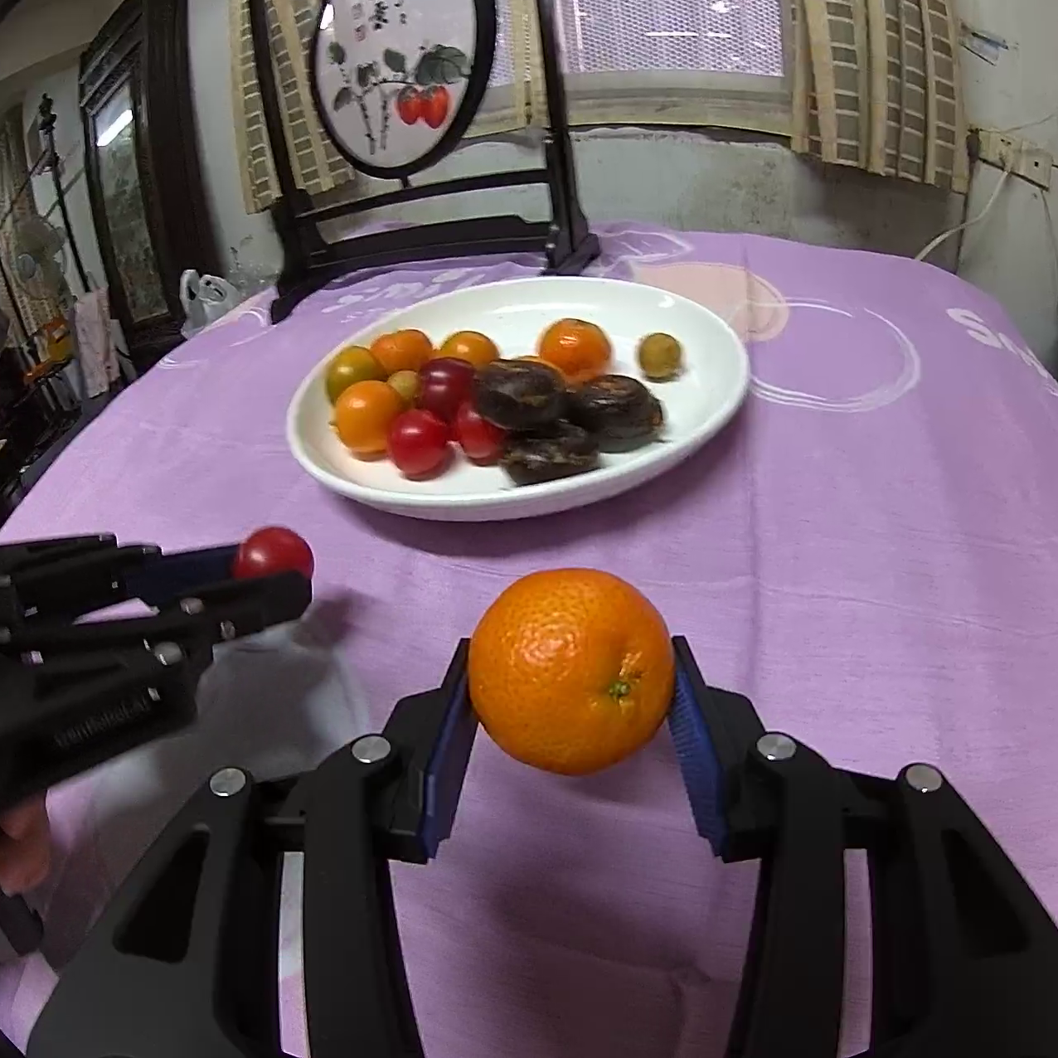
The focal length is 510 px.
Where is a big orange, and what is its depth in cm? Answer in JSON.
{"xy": [571, 660], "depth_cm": 9.2}
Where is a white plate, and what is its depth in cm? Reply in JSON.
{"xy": [511, 312], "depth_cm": 35.0}
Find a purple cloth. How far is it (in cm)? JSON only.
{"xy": [912, 551], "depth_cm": 18.0}
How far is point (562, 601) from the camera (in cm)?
9.8
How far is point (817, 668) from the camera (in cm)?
15.4
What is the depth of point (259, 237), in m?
1.143
